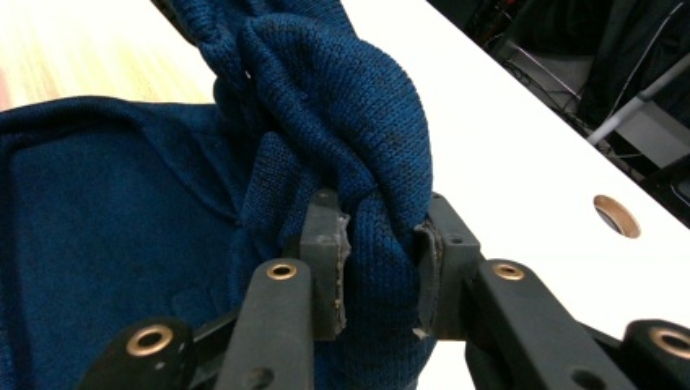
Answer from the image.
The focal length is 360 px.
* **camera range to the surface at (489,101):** 0.40 m
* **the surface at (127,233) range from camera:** 0.18 m
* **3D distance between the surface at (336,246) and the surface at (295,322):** 0.02 m
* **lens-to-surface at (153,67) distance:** 0.27 m
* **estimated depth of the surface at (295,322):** 0.06 m
